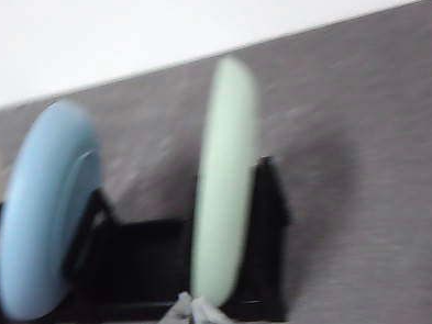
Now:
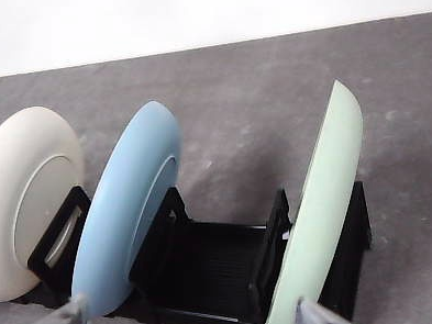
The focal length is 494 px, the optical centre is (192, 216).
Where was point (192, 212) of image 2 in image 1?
[123, 217]
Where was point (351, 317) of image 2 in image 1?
[278, 283]
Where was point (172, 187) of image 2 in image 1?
[96, 189]
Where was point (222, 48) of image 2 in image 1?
[138, 76]
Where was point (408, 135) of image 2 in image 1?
[311, 126]
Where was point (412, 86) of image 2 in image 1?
[310, 86]
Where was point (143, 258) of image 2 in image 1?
[75, 256]
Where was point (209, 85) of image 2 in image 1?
[128, 107]
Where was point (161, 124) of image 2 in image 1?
[78, 119]
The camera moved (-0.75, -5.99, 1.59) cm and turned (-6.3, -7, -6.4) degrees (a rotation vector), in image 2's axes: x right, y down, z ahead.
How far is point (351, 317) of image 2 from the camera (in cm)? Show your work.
Same point in image 1: (278, 283)
Lens distortion: small
With the camera's turn undone = (278, 283) rotated by (6.3, 7, 6.4) degrees = (335, 242)
Shift in y = 242 - 317 = -75 px
Pixels from centre = 242 - 216 = 26 px
Depth = (focal length × move down - pixels from centre × move ahead) / shift = (494 × (-5.99) - 26 × 1.59) / (-75) = (-2959.06 - 41.34) / (-75) = -3000.4 / (-75) = 40.0 cm
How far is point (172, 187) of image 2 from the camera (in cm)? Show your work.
Same point in image 1: (96, 189)
Lens distortion: small
With the camera's turn undone = (96, 189) rotated by (6.3, 7, 6.4) degrees = (163, 128)
Shift in y = 128 - 187 = -59 px
Pixels from centre = 128 - 216 = -88 px
Depth = (focal length × move down - pixels from centre × move ahead) / shift = (494 × (-5.99) - (-88) × 1.59) / (-59) = (-2959.06 - (-139.92)) / (-59) = -2819.14 / (-59) = 47.8 cm
